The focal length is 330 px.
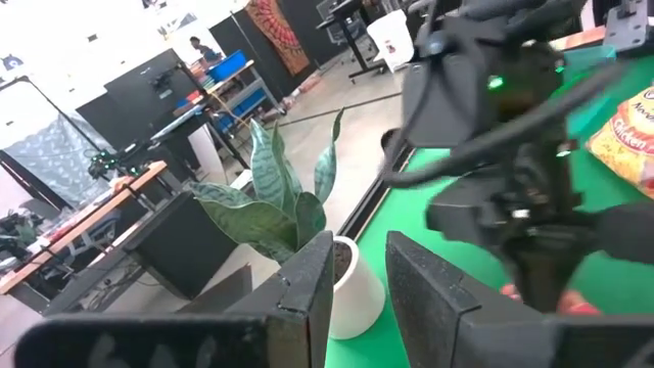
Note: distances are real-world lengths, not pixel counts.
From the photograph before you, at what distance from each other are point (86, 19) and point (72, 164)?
78.85 inches

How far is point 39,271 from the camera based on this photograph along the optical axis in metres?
2.297

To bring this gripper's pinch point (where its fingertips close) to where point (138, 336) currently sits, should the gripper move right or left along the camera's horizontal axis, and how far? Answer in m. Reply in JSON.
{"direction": "left", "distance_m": 0.031}

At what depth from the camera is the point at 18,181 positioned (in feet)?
8.890

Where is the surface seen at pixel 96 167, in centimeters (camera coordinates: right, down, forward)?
(-189.4, -16.2, 266.5)

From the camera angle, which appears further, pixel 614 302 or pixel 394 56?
pixel 394 56

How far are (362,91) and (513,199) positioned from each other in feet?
13.672

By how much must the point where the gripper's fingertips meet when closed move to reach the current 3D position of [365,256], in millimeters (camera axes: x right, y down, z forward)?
(41, 79, 364)

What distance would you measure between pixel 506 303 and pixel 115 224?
11.058ft

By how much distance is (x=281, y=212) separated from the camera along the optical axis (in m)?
0.299

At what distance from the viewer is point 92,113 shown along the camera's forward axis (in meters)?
2.993

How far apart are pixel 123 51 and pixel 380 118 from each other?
340.8cm

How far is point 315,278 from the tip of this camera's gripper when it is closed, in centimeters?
4.0

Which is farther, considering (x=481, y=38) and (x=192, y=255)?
(x=192, y=255)

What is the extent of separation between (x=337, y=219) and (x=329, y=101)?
2804 mm

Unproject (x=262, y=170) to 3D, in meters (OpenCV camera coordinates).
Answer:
(-0.070, -0.017, 0.341)

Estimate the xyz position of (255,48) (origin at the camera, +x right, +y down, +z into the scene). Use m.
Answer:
(-1.199, -2.249, 5.360)

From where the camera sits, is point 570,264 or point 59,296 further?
point 59,296

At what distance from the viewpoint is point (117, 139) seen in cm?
303.5

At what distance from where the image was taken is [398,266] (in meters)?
0.091

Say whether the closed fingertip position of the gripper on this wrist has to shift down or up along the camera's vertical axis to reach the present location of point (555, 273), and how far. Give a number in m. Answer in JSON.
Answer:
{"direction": "down", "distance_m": 0.046}

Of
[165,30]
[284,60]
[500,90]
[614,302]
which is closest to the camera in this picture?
[500,90]

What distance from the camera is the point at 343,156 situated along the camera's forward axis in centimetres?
294.4

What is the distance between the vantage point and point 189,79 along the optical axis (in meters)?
3.025

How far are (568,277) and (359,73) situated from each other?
4.757m

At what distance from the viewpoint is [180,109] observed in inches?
120.09

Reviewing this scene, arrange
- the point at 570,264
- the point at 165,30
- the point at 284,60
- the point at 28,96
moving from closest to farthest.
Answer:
the point at 570,264 → the point at 28,96 → the point at 165,30 → the point at 284,60
